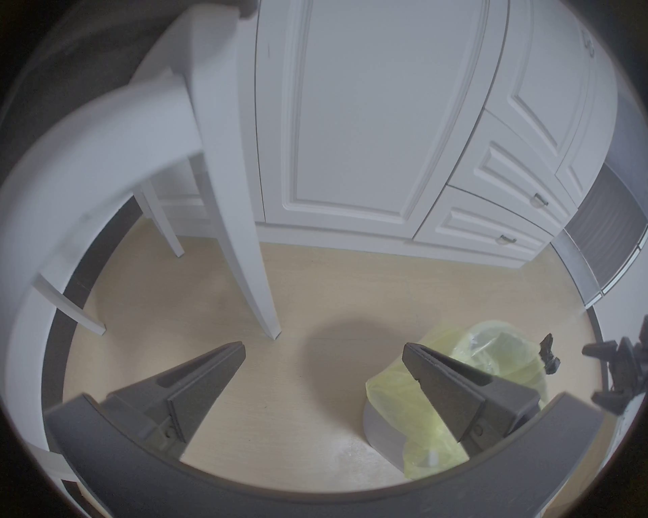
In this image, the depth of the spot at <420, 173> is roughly 31 cm.
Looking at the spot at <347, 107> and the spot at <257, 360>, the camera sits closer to the spot at <347, 107>.
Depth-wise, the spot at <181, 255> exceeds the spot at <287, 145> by 14 cm.
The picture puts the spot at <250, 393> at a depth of 26 cm.
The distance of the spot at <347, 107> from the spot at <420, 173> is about 20 cm.
